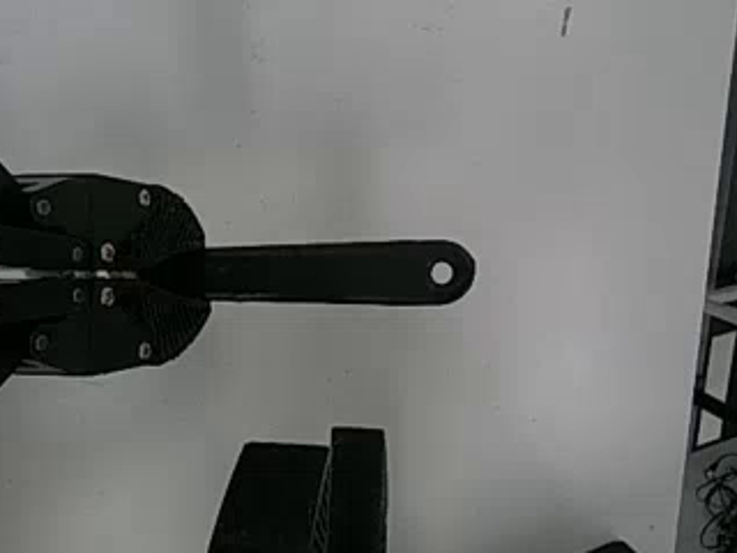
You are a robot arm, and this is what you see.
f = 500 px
How far away from the viewer does pixel 643,81 sit? -> 33.3 cm.
Tell me the distance from the camera to pixel 731,100. -> 132.0 cm.
Report the depth value at pixel 153,293. -> 16.7 cm.
How far is pixel 703,385 away from pixel 300,102? -> 181.2 cm.
